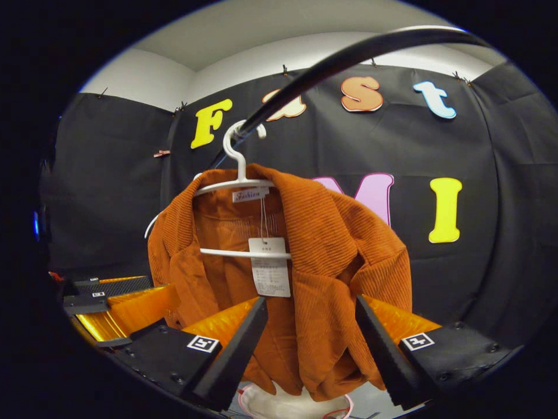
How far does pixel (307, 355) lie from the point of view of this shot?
approximately 17.1 cm
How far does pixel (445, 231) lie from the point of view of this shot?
approximately 48.4 cm
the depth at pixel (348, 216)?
approximately 19.5 cm
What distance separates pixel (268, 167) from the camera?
approximately 79.0 cm
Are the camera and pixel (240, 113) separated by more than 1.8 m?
nope
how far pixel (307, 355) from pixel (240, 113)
approximately 107.5 cm
